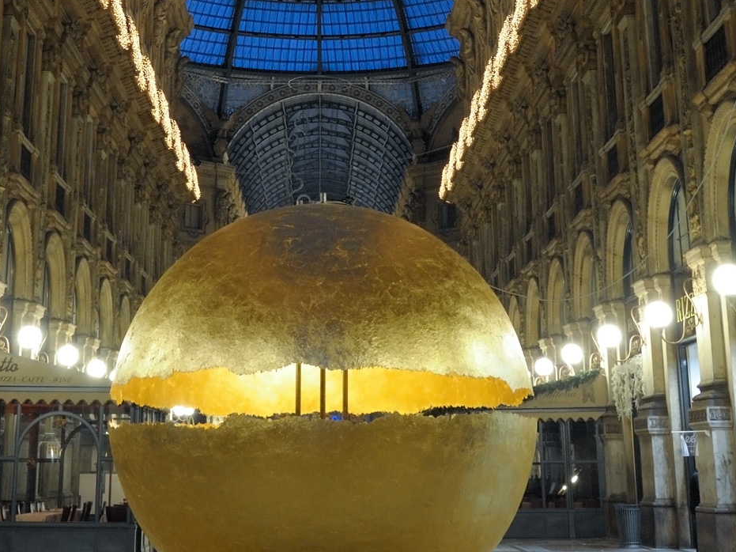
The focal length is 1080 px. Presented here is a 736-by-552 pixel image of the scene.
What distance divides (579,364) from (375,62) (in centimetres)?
4422

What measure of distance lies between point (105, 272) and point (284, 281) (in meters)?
30.2

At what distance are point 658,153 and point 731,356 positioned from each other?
478cm

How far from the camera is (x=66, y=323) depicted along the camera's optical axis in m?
28.7

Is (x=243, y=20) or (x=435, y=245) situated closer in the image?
(x=435, y=245)

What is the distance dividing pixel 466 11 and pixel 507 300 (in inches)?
528

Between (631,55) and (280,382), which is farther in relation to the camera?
(631,55)

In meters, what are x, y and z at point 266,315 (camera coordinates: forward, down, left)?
(5.41, 0.20, 0.51)

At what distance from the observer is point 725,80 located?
18.0 meters

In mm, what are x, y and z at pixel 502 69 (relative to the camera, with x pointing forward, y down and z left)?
(33788, -6474, -4199)

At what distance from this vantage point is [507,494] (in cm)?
573

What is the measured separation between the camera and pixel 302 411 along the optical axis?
296 inches

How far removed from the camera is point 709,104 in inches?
755

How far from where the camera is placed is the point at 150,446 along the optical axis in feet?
17.8

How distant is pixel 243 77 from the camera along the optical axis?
67.7 m

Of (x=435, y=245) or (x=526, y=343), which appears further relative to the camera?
(x=526, y=343)

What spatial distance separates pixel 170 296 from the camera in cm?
577

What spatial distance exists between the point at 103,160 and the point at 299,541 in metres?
31.6

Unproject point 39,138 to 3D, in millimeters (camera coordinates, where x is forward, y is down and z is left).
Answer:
(26445, -3434, 8207)

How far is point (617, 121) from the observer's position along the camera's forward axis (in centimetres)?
2515

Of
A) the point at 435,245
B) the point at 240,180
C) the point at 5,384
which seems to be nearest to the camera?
the point at 435,245

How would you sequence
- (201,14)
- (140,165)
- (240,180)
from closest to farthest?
1. (140,165)
2. (201,14)
3. (240,180)

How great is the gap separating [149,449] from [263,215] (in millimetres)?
1416
